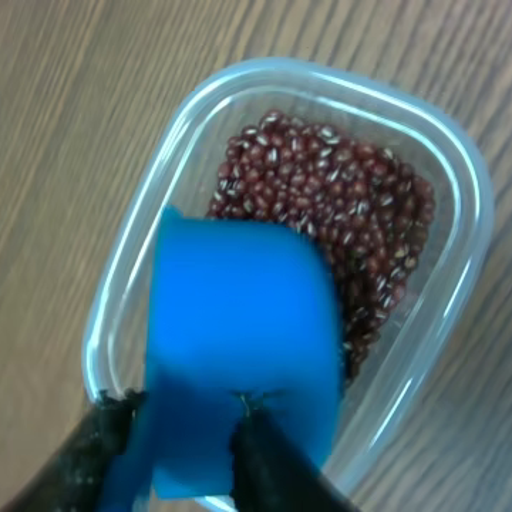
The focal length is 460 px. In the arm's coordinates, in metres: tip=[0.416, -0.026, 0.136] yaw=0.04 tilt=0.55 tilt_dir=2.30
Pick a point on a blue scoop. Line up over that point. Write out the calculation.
Blue scoop: pixel (243, 319)
Going straight down, the gripper lands at: (201, 412)
Error right in the image ≈ 0.007 m
Error up in the image ≈ 0.019 m
Image right, in the arm's axes = (cos(yaw), sin(yaw)) = (cos(0.04), sin(0.04)) = (0.999, 0.040)
Image up, in the arm's axes = (-sin(yaw), cos(yaw)) = (-0.040, 0.999)
Move = error right × image right + error up × image up = 0.007 × (0.999, 0.040) + 0.019 × (-0.040, 0.999) = (0.006, 0.019) m
New position = tip + move = (0.416, -0.026) + (0.006, 0.019) = (0.422, -0.007) m
Distance to move = √(0.006² + 0.019²) = 0.01992 m
Lined up before the move (within 0.02 m)? 0.01992 < 0.02, so yes
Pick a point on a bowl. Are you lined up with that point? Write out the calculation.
Bowl: pixel (319, 93)
Going straight down, the gripper lands at: (201, 412)
Error right in the image ≈ 0.018 m
Error up in the image ≈ 0.089 m
Image right, in the arm's axes = (cos(yaw), sin(yaw)) = (cos(0.04), sin(0.04)) = (0.999, 0.040)
Image up, in the arm's axes = (-sin(yaw), cos(yaw)) = (-0.040, 0.999)
Move = error right × image right + error up × image up = 0.018 × (0.999, 0.040) + 0.089 × (-0.040, 0.999) = (0.014, 0.090) m
New position = tip + move = (0.416, -0.026) + (0.014, 0.090) = (0.430, 0.064) m
Distance to move = √(0.014² + 0.090²) = 0.091 m
Lined up (within 0.02 m)? 0.091 ≥ 0.02, so no
